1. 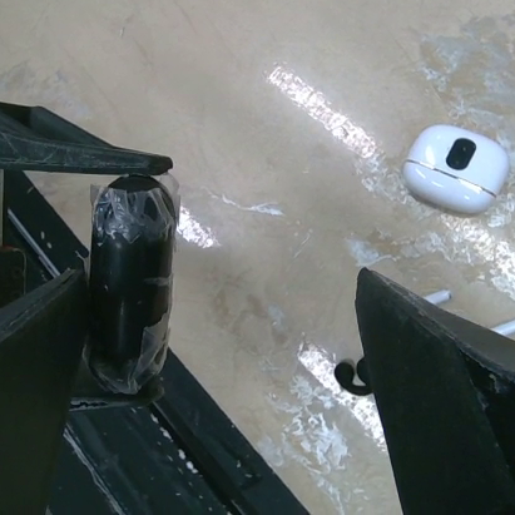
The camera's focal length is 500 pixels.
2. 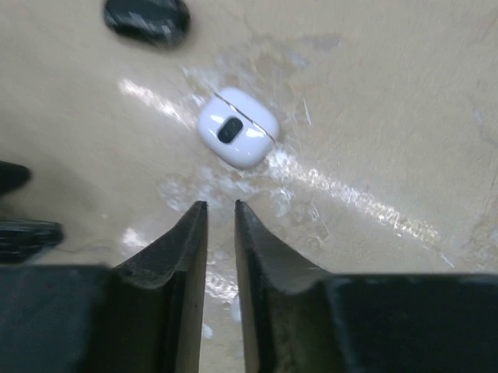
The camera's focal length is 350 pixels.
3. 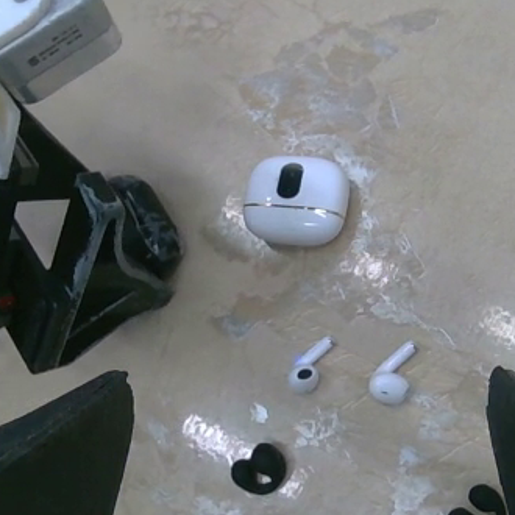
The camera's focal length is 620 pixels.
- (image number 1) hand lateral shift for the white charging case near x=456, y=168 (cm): right by 12.9
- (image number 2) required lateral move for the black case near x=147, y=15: left
